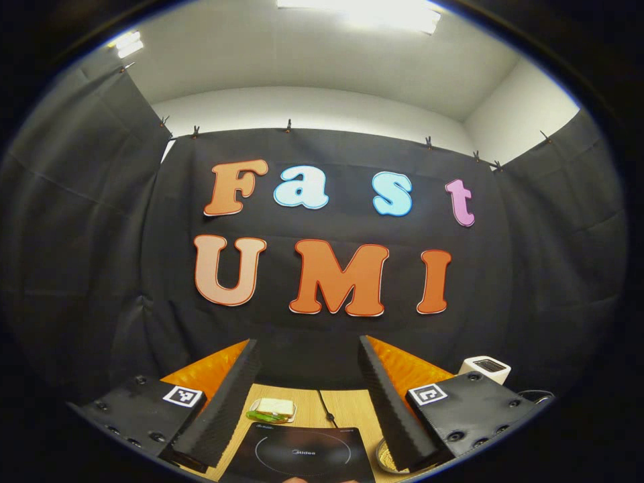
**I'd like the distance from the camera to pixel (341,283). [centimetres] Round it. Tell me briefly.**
Pixel (341,283) is at a depth of 74 cm.

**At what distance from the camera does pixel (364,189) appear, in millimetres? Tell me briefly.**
Pixel (364,189) has a depth from the camera of 829 mm.

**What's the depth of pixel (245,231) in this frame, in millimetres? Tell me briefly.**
Pixel (245,231) lies at roughly 785 mm from the camera.

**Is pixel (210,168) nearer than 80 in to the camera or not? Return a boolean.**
true

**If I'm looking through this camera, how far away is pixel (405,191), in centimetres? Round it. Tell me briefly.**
Pixel (405,191) is at a depth of 82 cm.

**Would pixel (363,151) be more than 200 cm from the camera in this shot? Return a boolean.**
false

